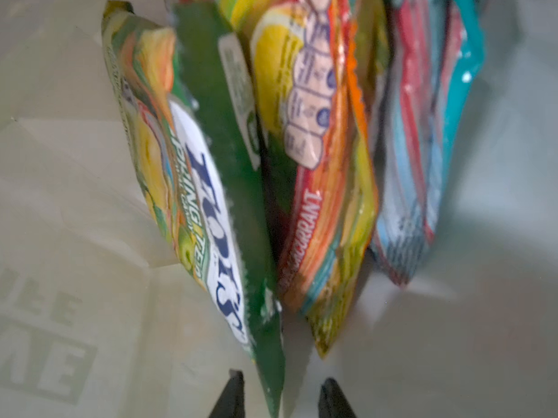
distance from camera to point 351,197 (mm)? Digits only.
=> 88
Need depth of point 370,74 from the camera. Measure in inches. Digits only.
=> 2.9
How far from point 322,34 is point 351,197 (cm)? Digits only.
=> 4.0
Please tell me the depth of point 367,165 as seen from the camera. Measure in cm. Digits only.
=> 8.3
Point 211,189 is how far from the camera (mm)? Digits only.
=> 81
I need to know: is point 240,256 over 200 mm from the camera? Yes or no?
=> no
